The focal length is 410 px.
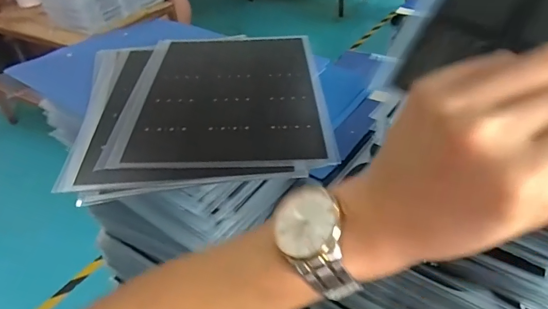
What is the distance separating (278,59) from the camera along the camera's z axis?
0.51m

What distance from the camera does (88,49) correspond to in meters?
0.56

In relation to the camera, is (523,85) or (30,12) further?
(30,12)

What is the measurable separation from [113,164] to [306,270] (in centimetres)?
20.9

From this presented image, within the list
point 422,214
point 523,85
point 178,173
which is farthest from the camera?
point 178,173

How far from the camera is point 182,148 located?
371 millimetres

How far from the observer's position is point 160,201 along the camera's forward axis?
0.43 metres

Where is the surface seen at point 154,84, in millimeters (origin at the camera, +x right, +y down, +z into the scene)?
(-134, -79, 464)

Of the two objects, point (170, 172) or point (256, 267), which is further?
point (170, 172)

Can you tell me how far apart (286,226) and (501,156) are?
11.7cm

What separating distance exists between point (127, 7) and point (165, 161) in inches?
58.14

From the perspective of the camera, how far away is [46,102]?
0.54 m

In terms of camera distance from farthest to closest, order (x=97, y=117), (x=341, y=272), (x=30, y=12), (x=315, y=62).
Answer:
(x=30, y=12) → (x=315, y=62) → (x=97, y=117) → (x=341, y=272)

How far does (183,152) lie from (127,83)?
151 millimetres

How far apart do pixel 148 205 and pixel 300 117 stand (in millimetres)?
188

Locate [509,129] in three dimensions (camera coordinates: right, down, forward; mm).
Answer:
(92, -10, 159)

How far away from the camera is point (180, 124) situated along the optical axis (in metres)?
0.40

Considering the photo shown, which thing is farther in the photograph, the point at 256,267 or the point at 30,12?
the point at 30,12

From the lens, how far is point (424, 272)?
46.4cm

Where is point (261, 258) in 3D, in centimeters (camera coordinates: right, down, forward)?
(-0.7, 5.7, 22.8)

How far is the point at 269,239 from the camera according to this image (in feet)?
0.76

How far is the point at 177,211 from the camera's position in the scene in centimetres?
42.1

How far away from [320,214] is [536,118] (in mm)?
111
